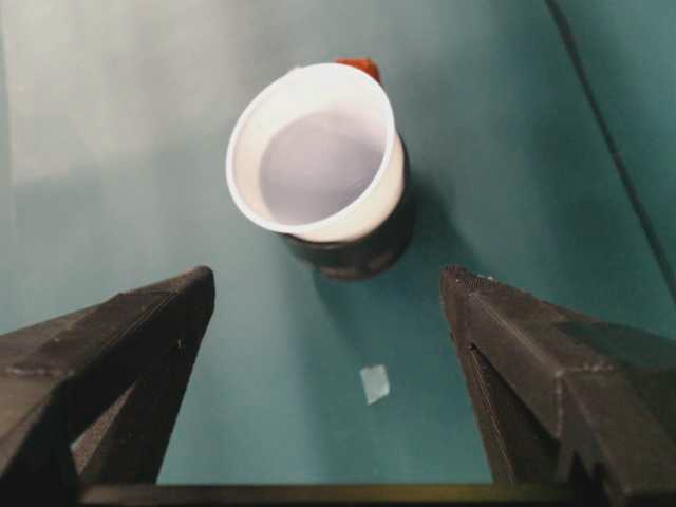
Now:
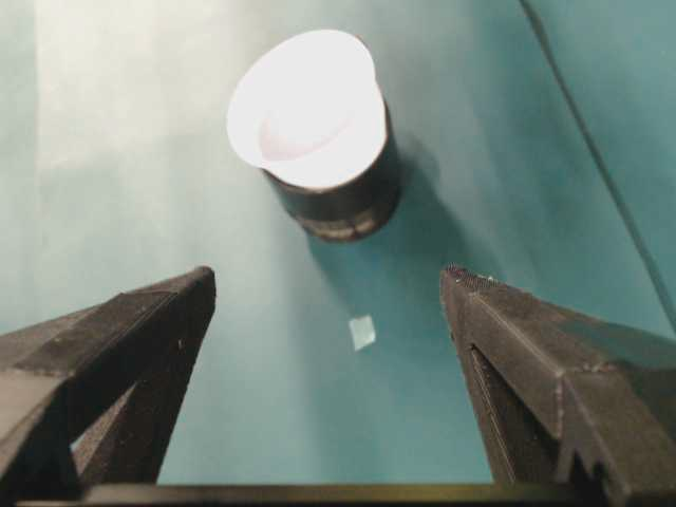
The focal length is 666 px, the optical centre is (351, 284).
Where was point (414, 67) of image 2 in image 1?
[426, 74]
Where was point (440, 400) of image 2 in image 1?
[461, 461]
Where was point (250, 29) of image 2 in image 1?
[241, 24]
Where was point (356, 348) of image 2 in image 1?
[369, 401]
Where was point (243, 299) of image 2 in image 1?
[244, 343]
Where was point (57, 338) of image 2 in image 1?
on the gripper
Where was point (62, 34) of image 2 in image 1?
[29, 24]
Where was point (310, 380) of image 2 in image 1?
[319, 436]
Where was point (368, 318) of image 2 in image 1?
[381, 367]
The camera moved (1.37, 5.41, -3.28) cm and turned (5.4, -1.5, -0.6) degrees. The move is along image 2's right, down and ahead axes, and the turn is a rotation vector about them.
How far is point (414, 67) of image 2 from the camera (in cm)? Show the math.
In image 1: (426, 74)
Lens distortion: small
With the camera's turn undone = (426, 74) rotated by (-5.4, 1.5, 0.6) degrees = (443, 142)
Parallax in y = 142 - 67 = 75 px
Pixels from centre = 142 - 284 = -142 px
Depth = (focal length * move down - pixels from centre * move ahead) / parallax = (666 * 5.41 - (-142) * (-3.28)) / 75 = (3603.06 - 465.76) / 75 = 3137.3 / 75 = 41.8 cm
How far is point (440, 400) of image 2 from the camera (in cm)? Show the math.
In image 1: (461, 461)
Lens distortion: small
With the camera's turn undone = (461, 461) rotated by (-5.4, 1.5, 0.6) degrees = (480, 532)
Parallax in y = 532 - 400 = 132 px
Pixels from centre = 532 - 284 = 248 px
Depth = (focal length * move down - pixels from centre * move ahead) / parallax = (666 * 5.41 - 248 * (-3.28)) / 132 = (3603.06 - (-813.44)) / 132 = 4416.5 / 132 = 33.5 cm
